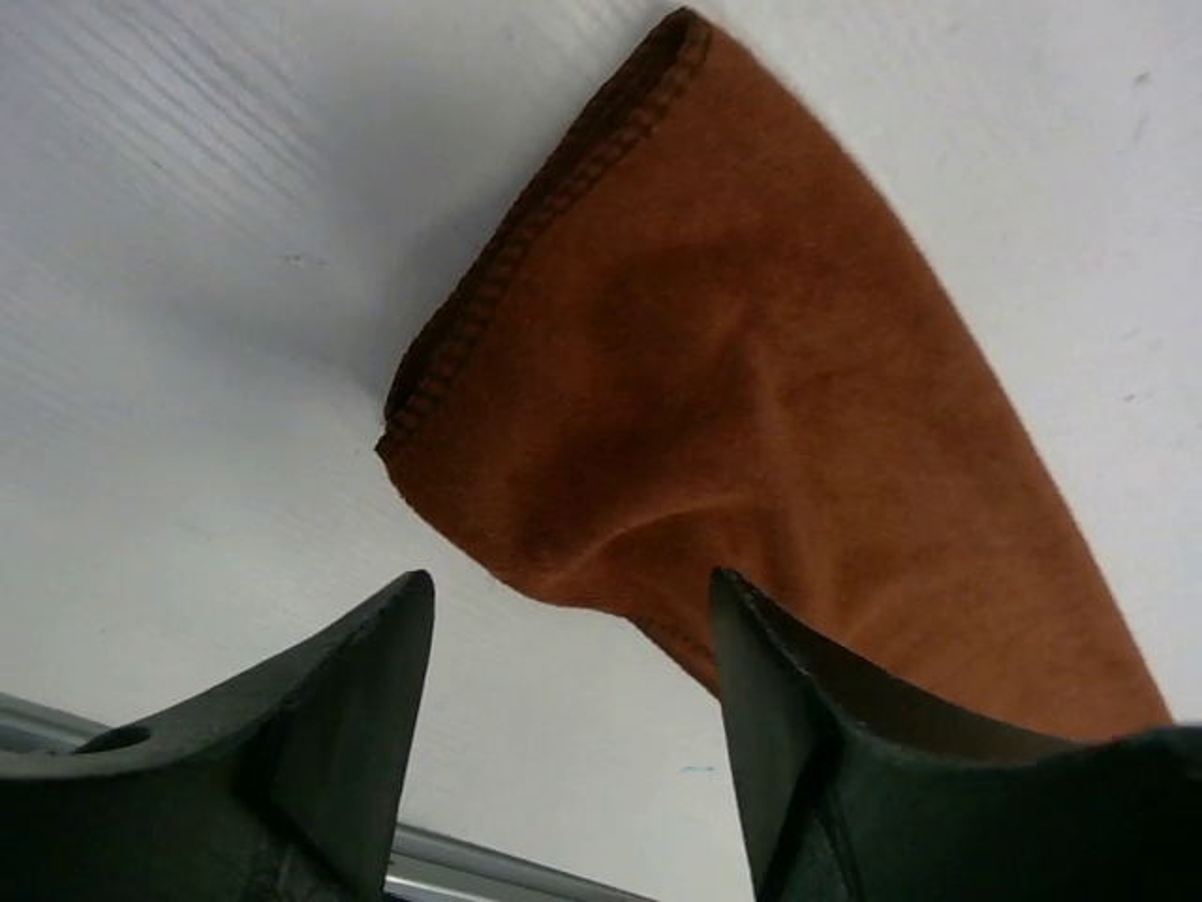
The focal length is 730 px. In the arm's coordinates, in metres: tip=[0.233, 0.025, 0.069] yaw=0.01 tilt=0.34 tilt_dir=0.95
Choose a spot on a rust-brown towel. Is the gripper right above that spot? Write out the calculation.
Rust-brown towel: pixel (699, 361)
Going straight down, the gripper lands at: (540, 455)
Gap right in the image ≈ 0.041 m
Gap up in the image ≈ 0.022 m
Image right, in the arm's axes = (cos(yaw), sin(yaw)) = (cos(0.01), sin(0.01)) = (1.000, 0.010)
Image up, in the arm's axes = (-sin(yaw), cos(yaw)) = (-0.010, 1.000)
Move = gap right * image right + gap up * image up = 0.041 * (1.000, 0.010) + 0.022 * (-0.010, 1.000) = (0.041, 0.022) m
New position = tip + move = (0.233, 0.025) + (0.041, 0.022) = (0.274, 0.047) m
Distance to move = sqrt(0.041^2 + 0.022^2) = 0.047 m
Lined up (within 0.02 m)? 0.047 >= 0.02, so no
